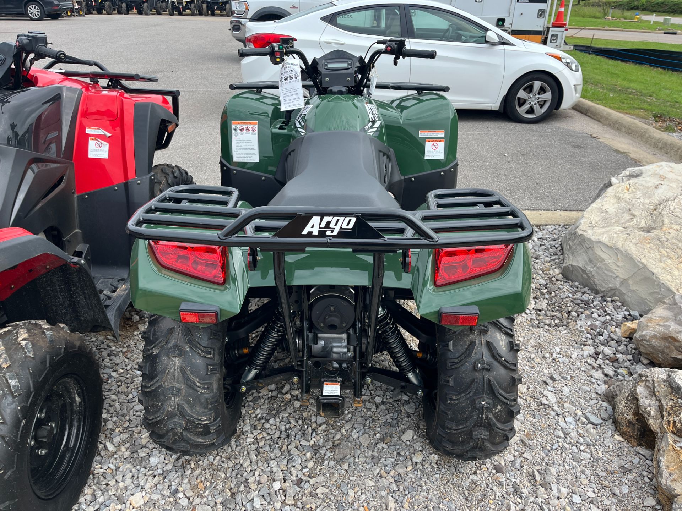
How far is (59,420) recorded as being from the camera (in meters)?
2.16

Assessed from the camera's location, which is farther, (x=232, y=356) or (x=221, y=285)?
(x=232, y=356)

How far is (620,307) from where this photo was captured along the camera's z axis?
3.70m

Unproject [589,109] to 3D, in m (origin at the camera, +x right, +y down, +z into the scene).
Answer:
(4.04, -2.37, 8.68)

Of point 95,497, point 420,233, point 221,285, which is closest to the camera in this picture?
point 420,233

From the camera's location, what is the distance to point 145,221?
1.68 metres

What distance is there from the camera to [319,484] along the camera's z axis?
2.41 meters

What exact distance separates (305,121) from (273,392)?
146 centimetres

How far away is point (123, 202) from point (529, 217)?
3.44 m

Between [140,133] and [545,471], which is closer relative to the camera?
[545,471]

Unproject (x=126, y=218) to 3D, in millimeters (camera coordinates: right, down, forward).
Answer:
(-1329, -232, 3312)

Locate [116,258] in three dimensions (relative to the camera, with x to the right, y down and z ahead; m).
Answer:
(-1.39, 0.02, 3.31)

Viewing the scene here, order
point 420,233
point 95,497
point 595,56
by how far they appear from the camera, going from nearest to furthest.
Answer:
point 420,233, point 95,497, point 595,56

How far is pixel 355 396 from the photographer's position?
2357 millimetres

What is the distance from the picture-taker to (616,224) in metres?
3.99

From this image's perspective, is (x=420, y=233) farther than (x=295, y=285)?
No

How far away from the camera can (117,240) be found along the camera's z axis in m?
3.31

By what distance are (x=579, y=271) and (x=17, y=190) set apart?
364cm

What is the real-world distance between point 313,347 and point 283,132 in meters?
1.70

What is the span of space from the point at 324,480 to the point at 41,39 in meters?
2.98

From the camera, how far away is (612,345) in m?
3.39

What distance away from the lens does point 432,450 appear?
8.47 ft

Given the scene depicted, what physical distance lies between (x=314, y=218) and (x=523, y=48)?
716 cm
